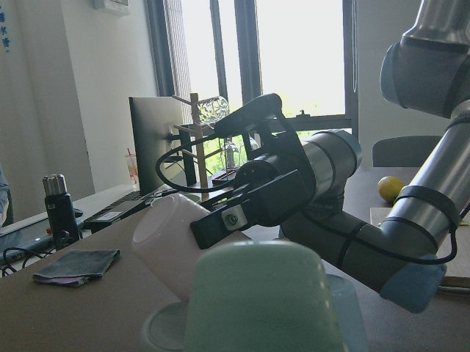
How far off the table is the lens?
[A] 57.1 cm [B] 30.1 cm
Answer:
[B] 30.1 cm
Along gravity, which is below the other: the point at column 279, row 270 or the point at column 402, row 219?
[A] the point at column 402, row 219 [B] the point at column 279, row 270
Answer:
[A] the point at column 402, row 219
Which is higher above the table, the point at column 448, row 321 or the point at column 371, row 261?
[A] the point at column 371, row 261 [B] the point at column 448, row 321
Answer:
[A] the point at column 371, row 261
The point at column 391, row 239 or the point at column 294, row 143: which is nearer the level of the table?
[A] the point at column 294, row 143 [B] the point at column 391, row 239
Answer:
[B] the point at column 391, row 239
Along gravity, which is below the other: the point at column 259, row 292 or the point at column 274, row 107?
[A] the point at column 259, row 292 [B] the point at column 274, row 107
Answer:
[A] the point at column 259, row 292
